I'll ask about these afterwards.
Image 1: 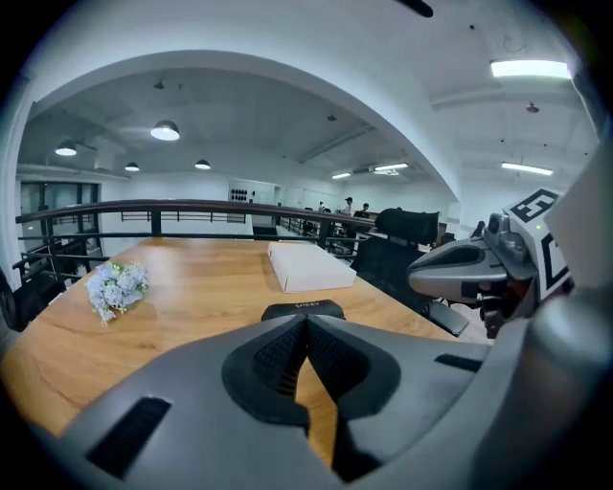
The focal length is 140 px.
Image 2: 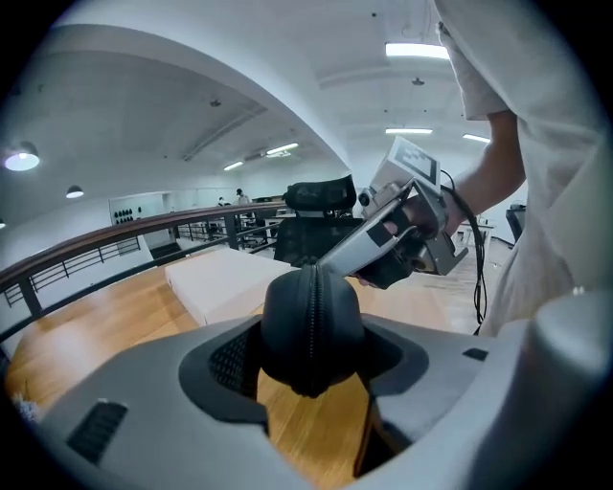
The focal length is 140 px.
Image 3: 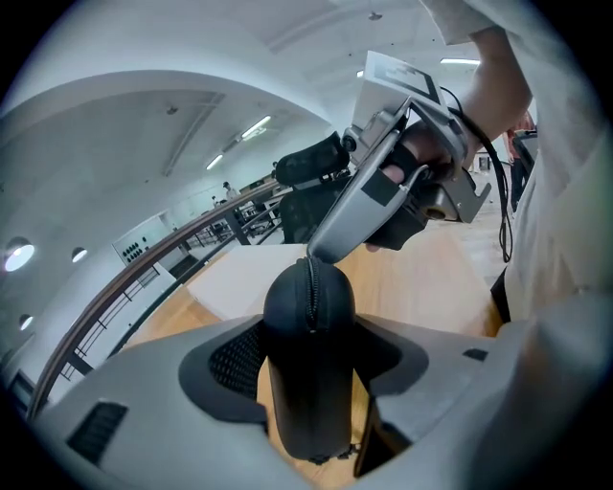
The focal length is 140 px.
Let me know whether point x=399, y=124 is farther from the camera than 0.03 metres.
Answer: yes
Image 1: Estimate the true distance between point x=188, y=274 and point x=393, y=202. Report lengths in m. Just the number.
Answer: 5.40
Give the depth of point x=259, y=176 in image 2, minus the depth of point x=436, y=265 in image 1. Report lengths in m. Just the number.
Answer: 4.97
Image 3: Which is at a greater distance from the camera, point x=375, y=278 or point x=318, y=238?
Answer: point x=375, y=278
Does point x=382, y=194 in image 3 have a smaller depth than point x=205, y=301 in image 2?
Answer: yes
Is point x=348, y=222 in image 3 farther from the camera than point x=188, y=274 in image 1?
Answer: no
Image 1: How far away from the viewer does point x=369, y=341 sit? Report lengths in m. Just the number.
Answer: 0.06
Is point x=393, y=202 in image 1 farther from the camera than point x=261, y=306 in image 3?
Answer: yes
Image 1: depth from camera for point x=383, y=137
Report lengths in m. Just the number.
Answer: 2.96
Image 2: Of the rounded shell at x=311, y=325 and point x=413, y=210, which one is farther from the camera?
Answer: point x=413, y=210
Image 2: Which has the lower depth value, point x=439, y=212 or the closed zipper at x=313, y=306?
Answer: closed zipper at x=313, y=306
